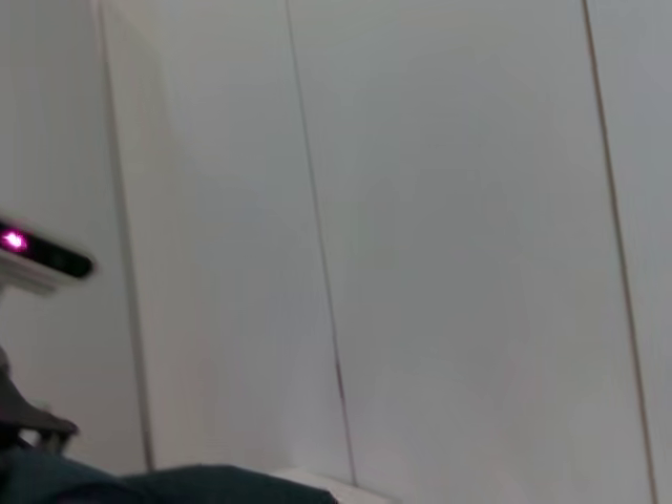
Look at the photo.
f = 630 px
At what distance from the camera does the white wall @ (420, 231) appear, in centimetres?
around 59.5 cm
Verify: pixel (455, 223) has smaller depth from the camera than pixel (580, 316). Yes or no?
no
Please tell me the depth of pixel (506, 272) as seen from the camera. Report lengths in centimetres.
around 52.0 cm
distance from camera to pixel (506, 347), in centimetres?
around 53.0 cm
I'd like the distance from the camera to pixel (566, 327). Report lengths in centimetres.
around 48.2 cm
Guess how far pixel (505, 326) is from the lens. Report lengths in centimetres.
around 52.8 cm
